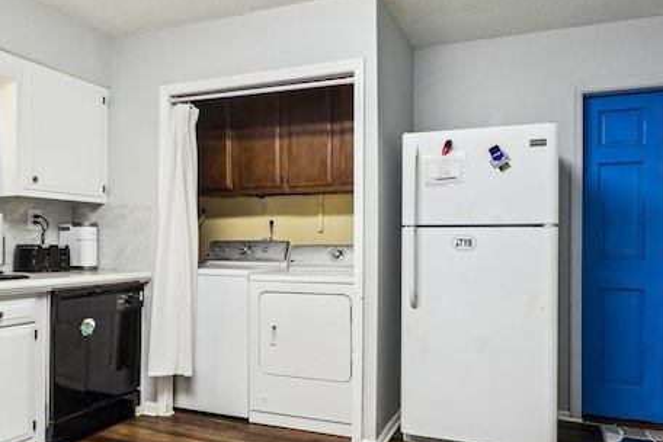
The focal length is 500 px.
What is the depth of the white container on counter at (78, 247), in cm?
331.8
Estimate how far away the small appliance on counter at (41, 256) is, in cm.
308.4
